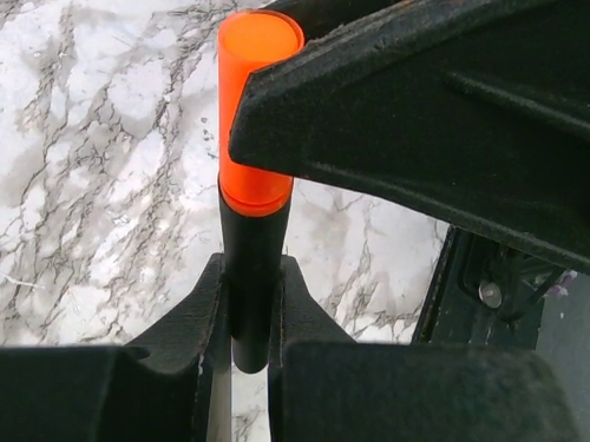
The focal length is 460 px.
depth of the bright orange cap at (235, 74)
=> 8.0 centimeters
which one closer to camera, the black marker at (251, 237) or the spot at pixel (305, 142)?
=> the spot at pixel (305, 142)
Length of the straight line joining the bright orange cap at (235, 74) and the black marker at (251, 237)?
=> 3.9 centimeters
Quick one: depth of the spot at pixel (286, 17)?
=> 8.6 centimeters
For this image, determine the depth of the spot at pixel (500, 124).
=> 8.0 centimeters
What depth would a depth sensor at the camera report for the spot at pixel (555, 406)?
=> 3.3 centimeters
